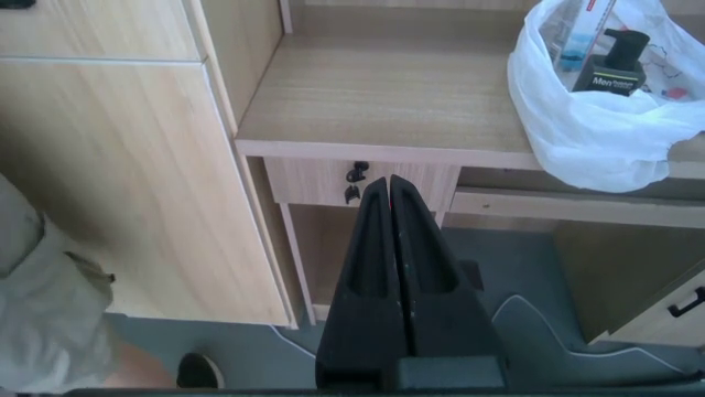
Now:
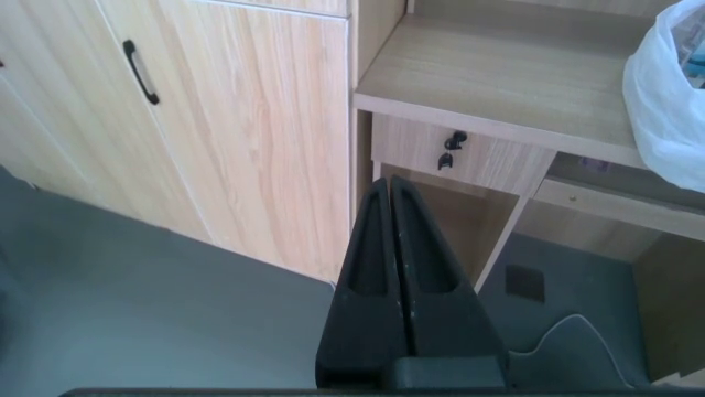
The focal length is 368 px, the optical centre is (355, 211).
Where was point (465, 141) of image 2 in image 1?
[368, 170]
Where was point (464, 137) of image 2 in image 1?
[365, 166]
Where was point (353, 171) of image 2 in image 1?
[259, 217]
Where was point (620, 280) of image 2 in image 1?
[545, 252]
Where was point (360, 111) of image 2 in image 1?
[249, 158]
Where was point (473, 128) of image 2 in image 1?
[372, 157]
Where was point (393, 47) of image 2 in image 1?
[274, 77]
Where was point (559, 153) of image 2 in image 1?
[463, 168]
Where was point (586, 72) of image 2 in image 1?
[474, 75]
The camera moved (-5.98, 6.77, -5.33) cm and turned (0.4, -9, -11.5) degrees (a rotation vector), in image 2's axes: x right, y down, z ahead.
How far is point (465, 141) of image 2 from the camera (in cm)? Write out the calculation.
Match in image 1: (368, 170)
Lens distortion: small
Without the rotation = (368, 170) rotated by (-0.4, 9, 11.5) degrees = (434, 181)
Shift in y = 181 − 141 = 40 px
Pixels from centre = 181 − 211 = -30 px
Depth = (focal length × move down − pixels from centre × move ahead) / shift = (368 × 6.77 − (-30) × (-5.33)) / 40 = (2491.36 − 159.9) / 40 = 2331.46 / 40 = 58.3 cm
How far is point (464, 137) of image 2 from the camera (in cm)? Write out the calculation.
Match in image 1: (365, 166)
Lens distortion: small
Without the rotation = (365, 166) rotated by (-0.4, 9, 11.5) degrees = (432, 177)
Shift in y = 177 − 137 = 40 px
Pixels from centre = 177 − 211 = -34 px
Depth = (focal length × move down − pixels from centre × move ahead) / shift = (368 × 6.77 − (-34) × (-5.33)) / 40 = (2491.36 − 181.22) / 40 = 2310.14 / 40 = 57.8 cm
